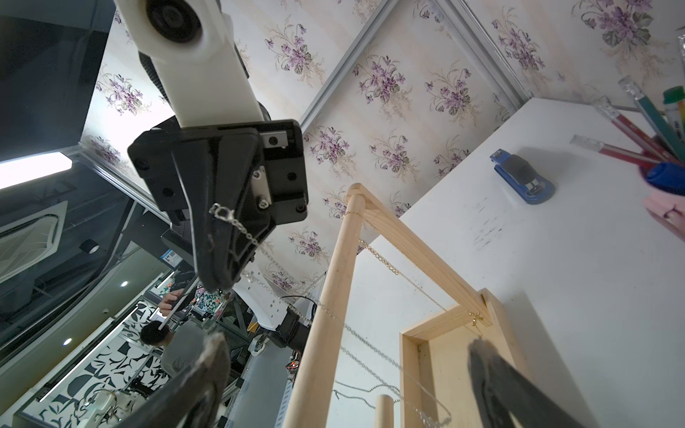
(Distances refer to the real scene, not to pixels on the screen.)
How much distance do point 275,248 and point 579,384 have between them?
875mm

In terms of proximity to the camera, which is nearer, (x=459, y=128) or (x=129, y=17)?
(x=129, y=17)

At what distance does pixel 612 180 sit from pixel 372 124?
1.715ft

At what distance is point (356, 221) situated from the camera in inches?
8.43

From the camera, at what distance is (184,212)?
0.18 m

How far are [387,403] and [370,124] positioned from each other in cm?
64.6

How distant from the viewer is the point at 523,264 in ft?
1.08

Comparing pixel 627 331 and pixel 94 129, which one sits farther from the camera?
pixel 94 129

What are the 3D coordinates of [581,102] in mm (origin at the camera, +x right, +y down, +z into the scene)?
(443, -192, 450)

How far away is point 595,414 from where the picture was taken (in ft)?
0.66

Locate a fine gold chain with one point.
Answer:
[387, 264]

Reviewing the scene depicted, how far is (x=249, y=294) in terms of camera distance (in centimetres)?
55.7

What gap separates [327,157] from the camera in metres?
0.77

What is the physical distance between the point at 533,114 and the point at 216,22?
62.0 cm

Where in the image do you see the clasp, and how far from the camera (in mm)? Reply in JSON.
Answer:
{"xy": [222, 213], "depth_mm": 119}

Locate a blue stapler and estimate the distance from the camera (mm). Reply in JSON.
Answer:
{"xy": [523, 174], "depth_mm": 368}

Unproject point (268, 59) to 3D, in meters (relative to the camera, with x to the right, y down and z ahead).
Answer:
(-0.212, -0.395, 0.664)

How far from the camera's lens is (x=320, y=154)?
76.6cm

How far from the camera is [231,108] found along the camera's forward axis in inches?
5.91

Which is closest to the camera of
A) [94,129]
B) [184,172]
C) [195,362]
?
[195,362]
